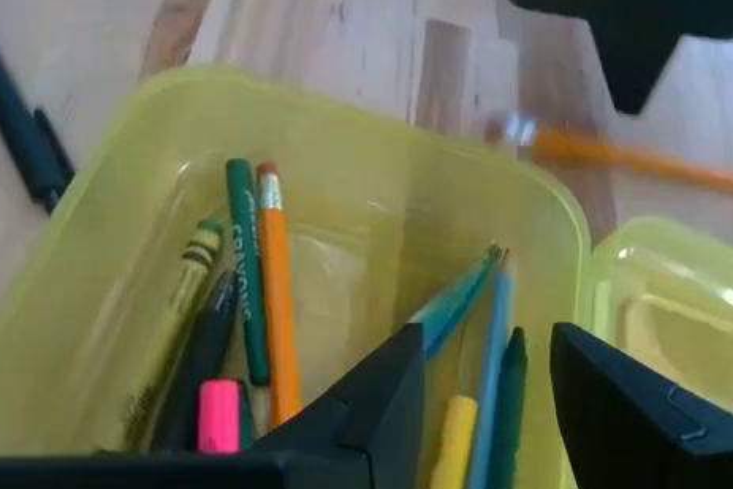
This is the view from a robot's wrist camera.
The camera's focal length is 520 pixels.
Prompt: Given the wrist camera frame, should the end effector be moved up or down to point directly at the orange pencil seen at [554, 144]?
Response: Camera frame says up.

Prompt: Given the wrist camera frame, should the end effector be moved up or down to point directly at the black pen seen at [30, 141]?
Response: Camera frame says up.

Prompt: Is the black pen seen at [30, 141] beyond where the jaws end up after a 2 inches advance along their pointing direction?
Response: Yes

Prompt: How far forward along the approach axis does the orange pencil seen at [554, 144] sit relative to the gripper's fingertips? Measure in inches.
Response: Close to 4.9 inches.

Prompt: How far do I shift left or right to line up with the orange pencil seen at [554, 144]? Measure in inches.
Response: 1.5 inches to the right, more or less.

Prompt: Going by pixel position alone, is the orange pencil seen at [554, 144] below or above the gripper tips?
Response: In the camera image, the orange pencil seen at [554, 144] is above the gripper tips.

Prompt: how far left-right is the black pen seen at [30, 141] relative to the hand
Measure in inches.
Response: Something like 5.4 inches to the left.

